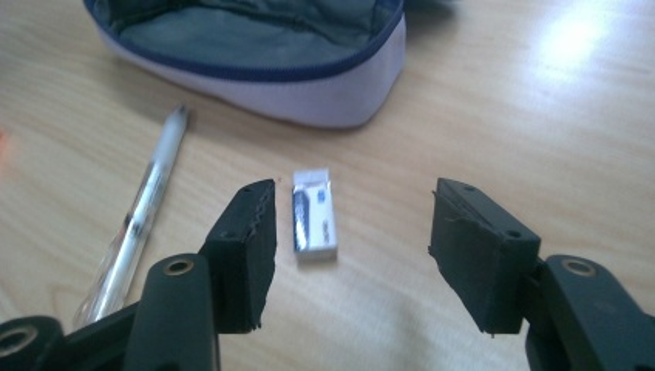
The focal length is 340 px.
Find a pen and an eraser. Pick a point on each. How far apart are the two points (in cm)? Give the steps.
Pen: at (144, 217), depth ≈ 15.5 cm
Eraser: at (315, 218), depth ≈ 14.6 cm
Difference across the image ≈ 8.0 cm
Depth difference = 15.5 - 14.6 = 0.9 cm
Distance = √(difference across the image² + depth difference²) = √(8.0² + 0.9²) = 8.1 cm
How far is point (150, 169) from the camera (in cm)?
17.2
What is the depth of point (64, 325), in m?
0.133
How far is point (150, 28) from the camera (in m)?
0.261
